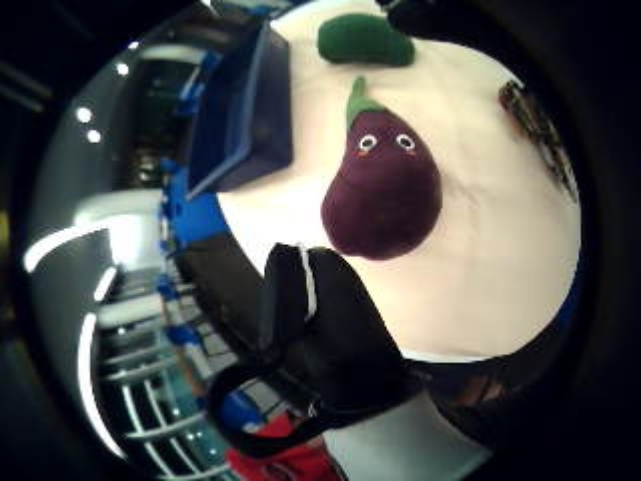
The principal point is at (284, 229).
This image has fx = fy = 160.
Does the spot at pixel (337,133) appear deeper in the image than the spot at pixel (221,189)? (yes/no)
Answer:
no
Camera distance of the spot at pixel (251,191)?
Answer:
roughly 11.5 inches
Okay, the spot at pixel (189,163) versus the spot at pixel (187,235): which one's closer to the camera?
Answer:
the spot at pixel (189,163)
Is the spot at pixel (177,203) nearer the camera than the spot at pixel (215,255) is? (yes/no)
Answer:
yes
Roughly how far is the spot at pixel (187,235) from the spot at pixel (337,133) in the actual scene?
Answer:
roughly 29.9 inches
